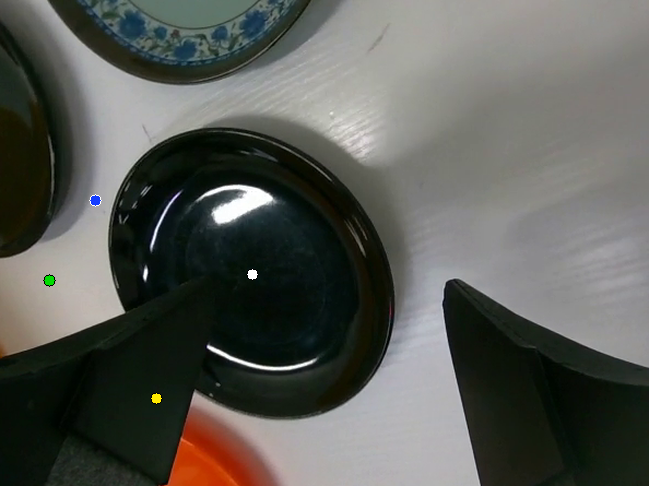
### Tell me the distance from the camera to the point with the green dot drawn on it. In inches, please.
10.8 inches

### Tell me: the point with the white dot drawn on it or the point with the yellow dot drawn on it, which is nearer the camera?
the point with the yellow dot drawn on it

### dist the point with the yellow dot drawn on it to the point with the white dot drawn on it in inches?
4.3 inches

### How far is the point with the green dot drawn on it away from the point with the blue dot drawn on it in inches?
2.9 inches

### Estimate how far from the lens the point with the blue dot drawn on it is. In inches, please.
9.3 inches

